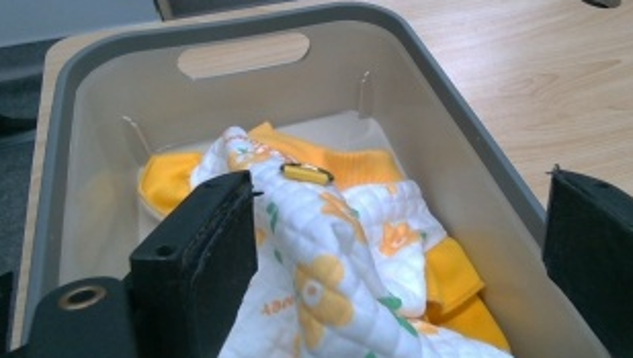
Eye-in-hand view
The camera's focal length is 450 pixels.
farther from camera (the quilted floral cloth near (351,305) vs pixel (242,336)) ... Pixel (242,336).
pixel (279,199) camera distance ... 19.0 centimetres.
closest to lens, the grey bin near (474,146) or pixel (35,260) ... Pixel (35,260).
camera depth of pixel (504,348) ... 20.7 centimetres.
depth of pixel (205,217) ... 8.0 centimetres.
